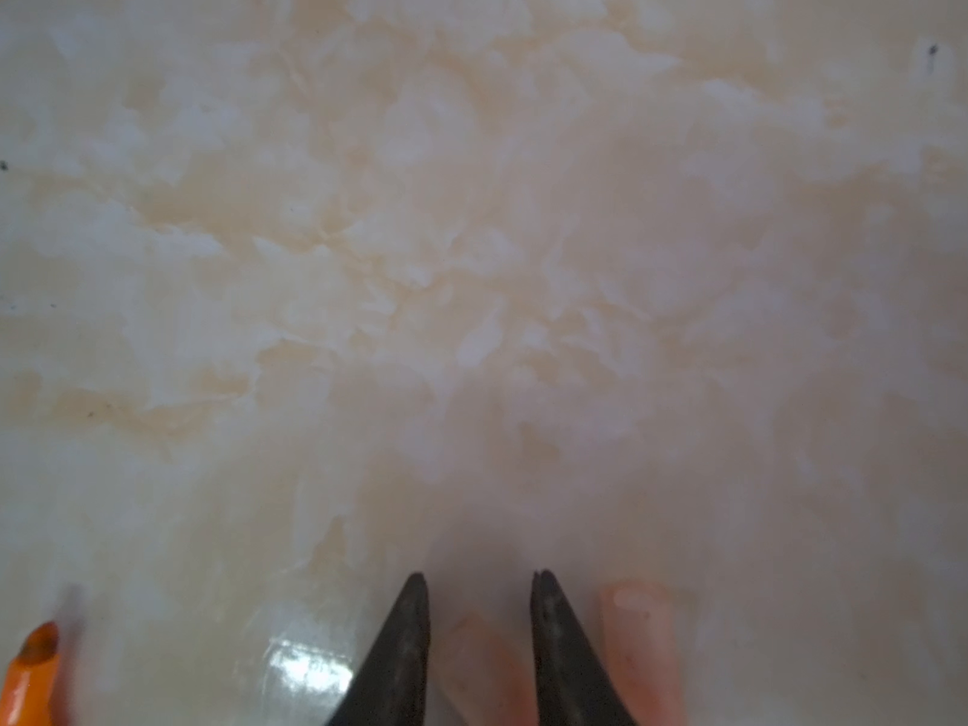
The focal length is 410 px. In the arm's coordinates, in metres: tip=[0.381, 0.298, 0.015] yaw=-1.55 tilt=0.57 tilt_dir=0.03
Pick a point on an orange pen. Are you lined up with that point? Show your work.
Orange pen: at (25, 702)
Going straight down, the gripper lands at: (474, 588)
Offset right in the image: about -0.097 m
Offset up in the image: about -0.018 m
Image right, in the arm's axes = (cos(yaw), sin(yaw)) = (cos(-1.55), sin(-1.55)) = (0.021, -1.000)
Image up, in the arm's axes = (-sin(yaw), cos(yaw)) = (1.000, 0.021)
Move = offset right * image right + offset up * image up = -0.097 * (0.021, -1.000) + (-0.018) * (1.000, 0.021) = (-0.020, 0.097) m
Goal = tip + move = (0.381, 0.298) + (-0.020, 0.097) = (0.361, 0.395) m
Length of the move = sqrt((-0.020)^2 + 0.097^2) = 0.099 m
Lined up (within 0.02 m)? 0.099 >= 0.02, so no
